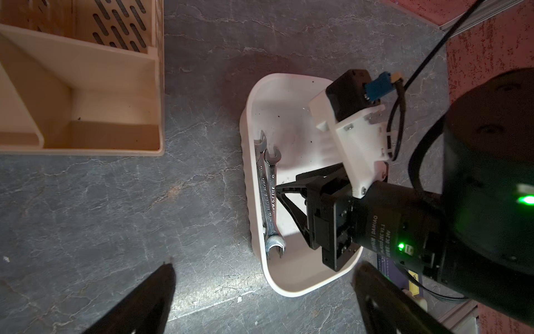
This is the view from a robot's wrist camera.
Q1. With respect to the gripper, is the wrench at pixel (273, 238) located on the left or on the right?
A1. right

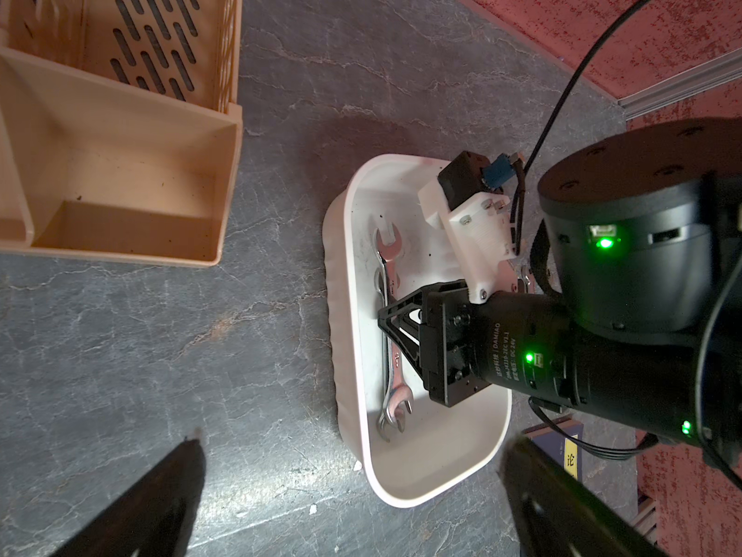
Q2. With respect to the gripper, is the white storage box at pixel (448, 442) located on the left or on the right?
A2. right

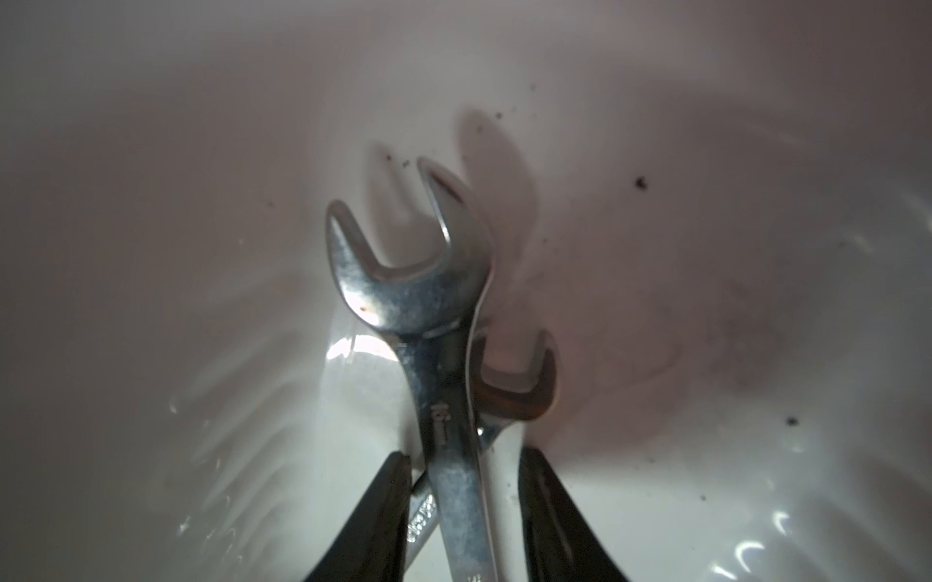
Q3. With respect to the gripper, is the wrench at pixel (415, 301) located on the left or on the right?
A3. left

